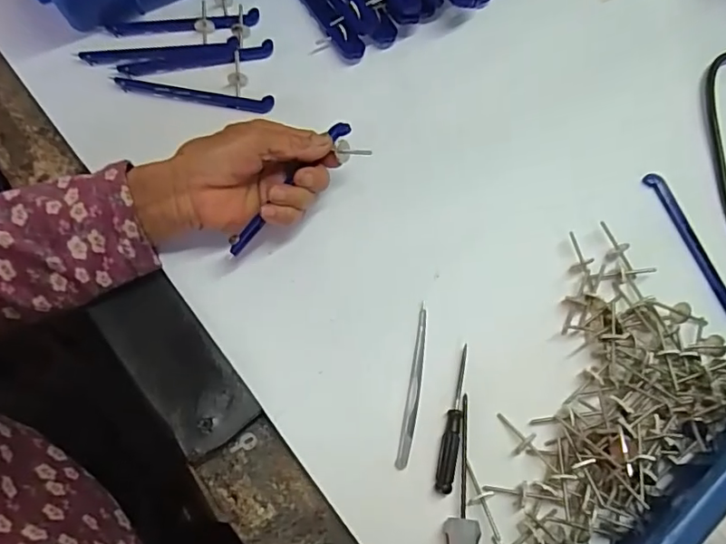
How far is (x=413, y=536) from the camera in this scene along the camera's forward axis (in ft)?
1.03

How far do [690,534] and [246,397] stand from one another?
24.9 cm

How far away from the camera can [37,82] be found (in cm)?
43.2

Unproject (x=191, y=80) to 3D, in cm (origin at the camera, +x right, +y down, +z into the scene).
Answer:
(-13.9, -15.6, 42.7)

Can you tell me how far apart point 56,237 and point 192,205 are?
0.08 metres

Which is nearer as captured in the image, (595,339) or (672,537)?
(672,537)

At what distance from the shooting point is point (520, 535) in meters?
0.32

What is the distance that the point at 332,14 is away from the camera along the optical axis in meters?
0.46

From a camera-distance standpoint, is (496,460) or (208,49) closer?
(496,460)

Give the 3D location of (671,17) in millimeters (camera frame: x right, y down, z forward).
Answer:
(274, -226, 463)

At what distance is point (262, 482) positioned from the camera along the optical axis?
0.32 metres

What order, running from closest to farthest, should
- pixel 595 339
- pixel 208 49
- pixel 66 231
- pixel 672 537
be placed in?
pixel 672 537, pixel 66 231, pixel 595 339, pixel 208 49

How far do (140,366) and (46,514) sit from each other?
0.09m

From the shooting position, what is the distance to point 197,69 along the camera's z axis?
1.420 ft

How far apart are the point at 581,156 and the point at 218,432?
0.34 metres

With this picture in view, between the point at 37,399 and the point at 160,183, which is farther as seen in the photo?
the point at 37,399

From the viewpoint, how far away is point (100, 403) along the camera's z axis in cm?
39.1

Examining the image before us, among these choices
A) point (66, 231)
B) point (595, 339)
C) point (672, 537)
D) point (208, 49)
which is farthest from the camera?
point (208, 49)

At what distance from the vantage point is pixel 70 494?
32.9cm

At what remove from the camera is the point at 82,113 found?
449mm

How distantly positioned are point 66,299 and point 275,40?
0.27m

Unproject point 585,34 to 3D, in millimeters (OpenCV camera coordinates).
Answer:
(199, -212, 465)

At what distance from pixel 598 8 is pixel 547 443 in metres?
0.39
